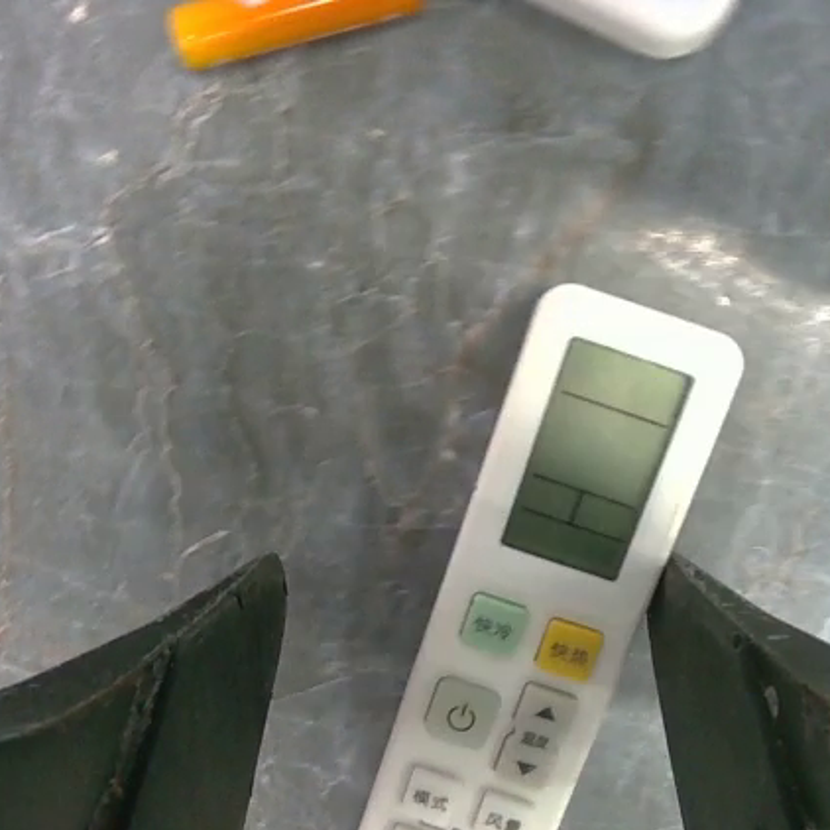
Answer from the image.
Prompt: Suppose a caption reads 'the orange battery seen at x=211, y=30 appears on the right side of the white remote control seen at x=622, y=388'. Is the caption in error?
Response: Yes.

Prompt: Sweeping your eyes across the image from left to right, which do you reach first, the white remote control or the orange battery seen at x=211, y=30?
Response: The orange battery.

